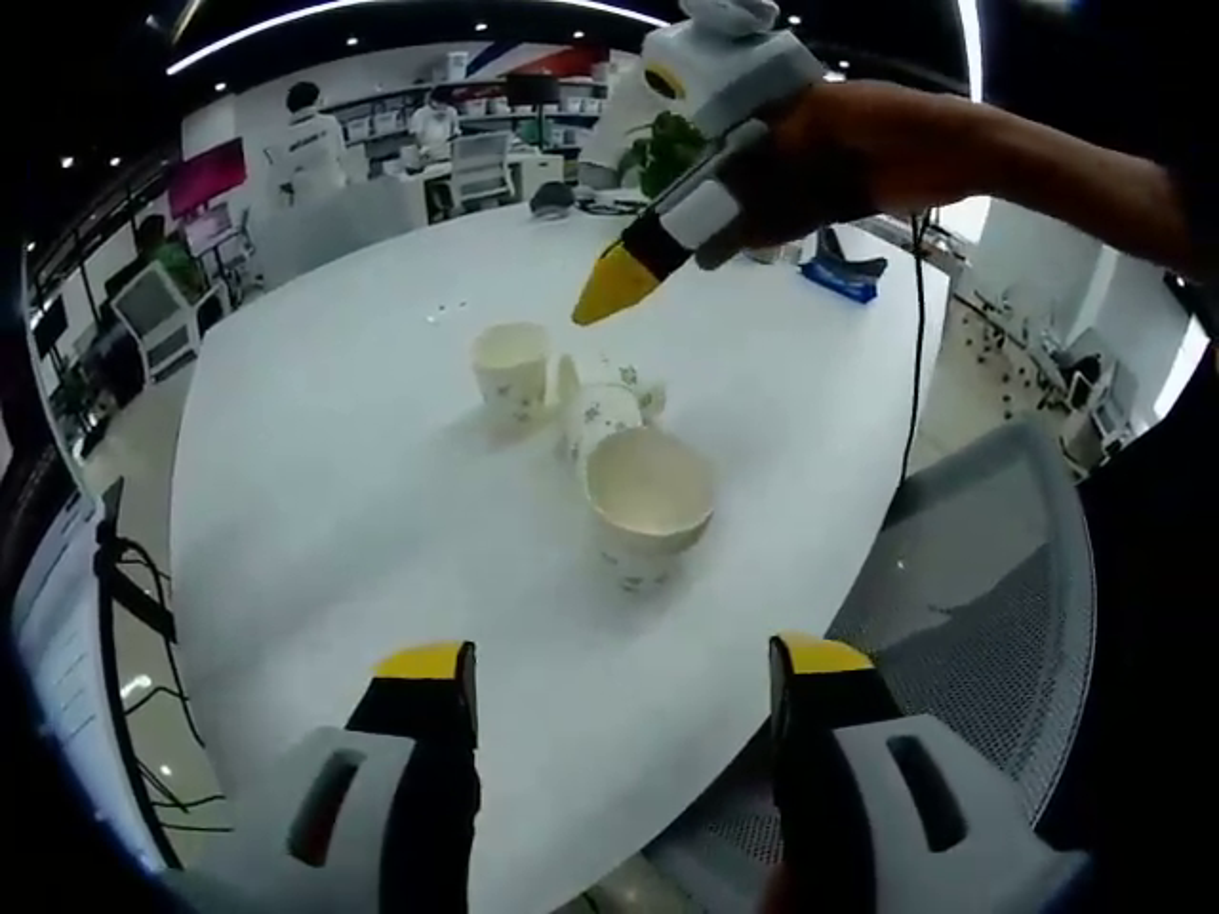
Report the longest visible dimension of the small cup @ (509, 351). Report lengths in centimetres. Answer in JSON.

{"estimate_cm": 9.1}

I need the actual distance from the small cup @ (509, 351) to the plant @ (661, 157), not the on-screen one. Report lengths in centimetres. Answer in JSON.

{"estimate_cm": 64.0}

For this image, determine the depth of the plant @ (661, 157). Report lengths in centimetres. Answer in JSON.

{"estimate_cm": 64.8}

